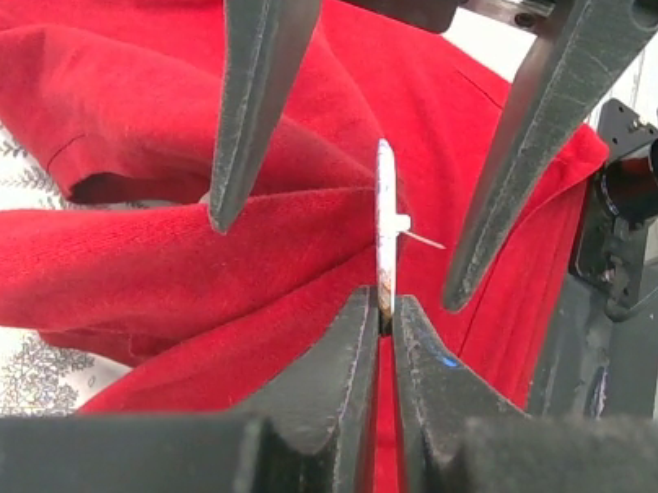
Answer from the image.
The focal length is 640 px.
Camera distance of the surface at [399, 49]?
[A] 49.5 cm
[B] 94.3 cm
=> [A]
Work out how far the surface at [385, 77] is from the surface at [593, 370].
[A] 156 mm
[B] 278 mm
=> [B]
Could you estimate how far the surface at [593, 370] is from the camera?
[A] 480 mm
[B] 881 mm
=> [A]
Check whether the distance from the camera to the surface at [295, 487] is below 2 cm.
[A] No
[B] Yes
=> [A]
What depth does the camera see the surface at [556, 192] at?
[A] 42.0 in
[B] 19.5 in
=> [B]
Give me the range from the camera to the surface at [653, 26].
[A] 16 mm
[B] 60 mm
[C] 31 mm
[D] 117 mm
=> [D]
